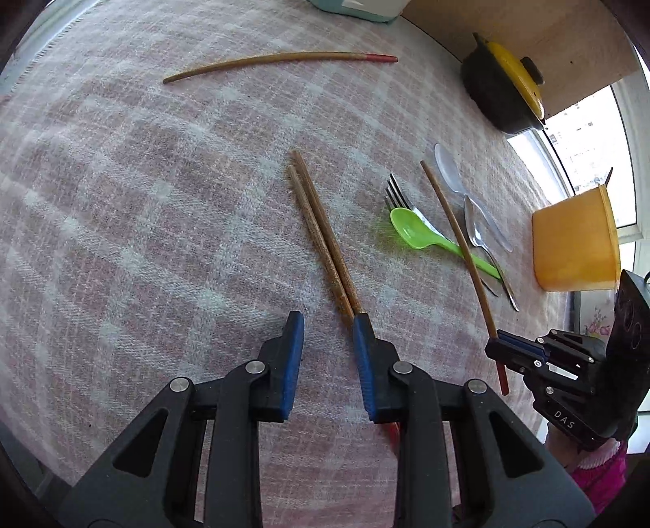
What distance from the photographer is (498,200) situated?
23.4cm

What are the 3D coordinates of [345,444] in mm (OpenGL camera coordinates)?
(12, -119, -126)

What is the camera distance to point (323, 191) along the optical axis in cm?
14.4

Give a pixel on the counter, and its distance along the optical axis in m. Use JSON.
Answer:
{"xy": [142, 203], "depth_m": 0.101}

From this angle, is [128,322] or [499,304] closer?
[128,322]

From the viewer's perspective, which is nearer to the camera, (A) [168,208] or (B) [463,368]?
(A) [168,208]

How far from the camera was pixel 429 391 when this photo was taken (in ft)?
0.209

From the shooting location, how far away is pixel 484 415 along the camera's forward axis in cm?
5.0

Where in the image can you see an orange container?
(576, 239)

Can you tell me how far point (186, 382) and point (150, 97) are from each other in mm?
161

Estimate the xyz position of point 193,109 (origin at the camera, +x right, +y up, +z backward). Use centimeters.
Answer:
(-8.0, 8.9, -11.7)

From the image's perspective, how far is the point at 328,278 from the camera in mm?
137

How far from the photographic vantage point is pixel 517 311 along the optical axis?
22.6 cm

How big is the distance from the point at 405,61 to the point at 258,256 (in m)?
0.266

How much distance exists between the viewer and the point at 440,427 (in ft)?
0.162

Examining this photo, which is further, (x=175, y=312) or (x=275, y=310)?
(x=275, y=310)

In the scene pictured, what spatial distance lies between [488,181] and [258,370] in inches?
11.26

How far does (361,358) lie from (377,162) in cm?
13.0

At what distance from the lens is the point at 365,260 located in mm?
148
